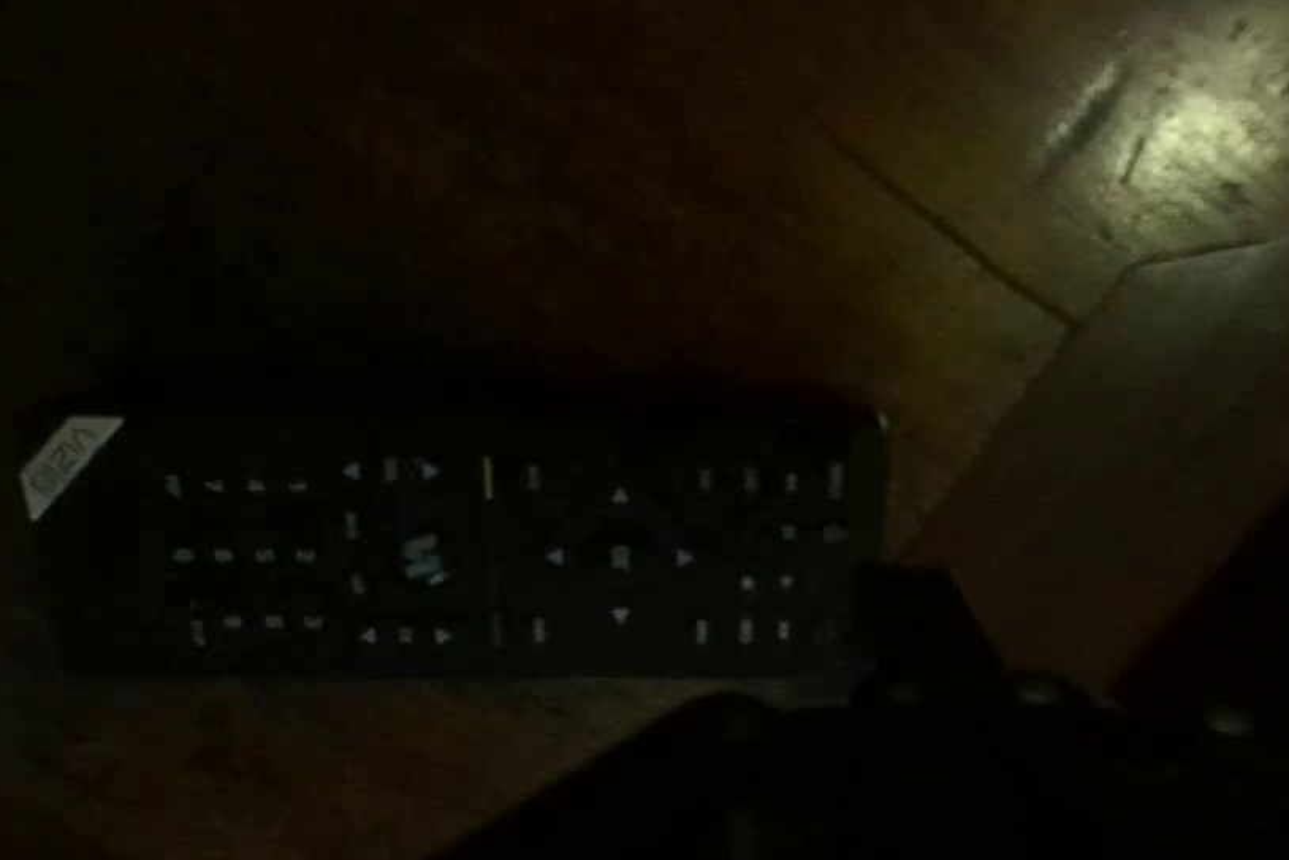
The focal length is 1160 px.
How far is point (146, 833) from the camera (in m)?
0.27
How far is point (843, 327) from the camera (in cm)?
23.3
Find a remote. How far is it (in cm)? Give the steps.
Location: (453, 545)
Edge pixels: (39, 544), (881, 541)
Apparent span = sqrt((881 - 39)**2 + (544 - 541)**2) = 842 px
Actual span ~ 15.8 cm
Distance from the camera = focal length * actual span / apparent span = 1160 * 15.8 / 842 = 21.8 cm
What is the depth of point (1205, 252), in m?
0.23
